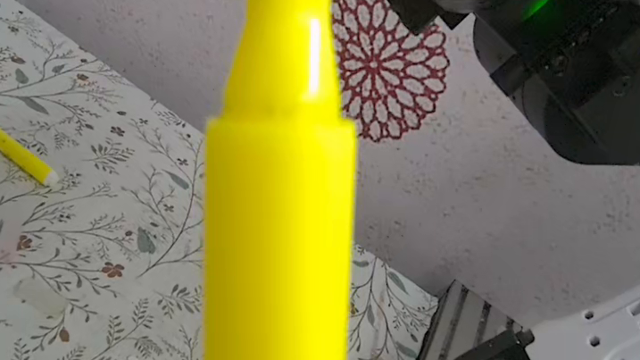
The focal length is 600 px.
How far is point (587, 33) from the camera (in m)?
0.196
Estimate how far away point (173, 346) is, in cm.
47.4
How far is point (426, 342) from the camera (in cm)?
61.5
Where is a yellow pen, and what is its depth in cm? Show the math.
Pixel: (279, 249)
Edge pixels: (204, 257), (351, 259)
Apparent span = √((351 - 204)² + (259 - 257)²) = 147 px
Real span ≈ 1.4 cm
Distance = focal length · real span / apparent span = 600 · 1.4 / 147 = 5.7 cm
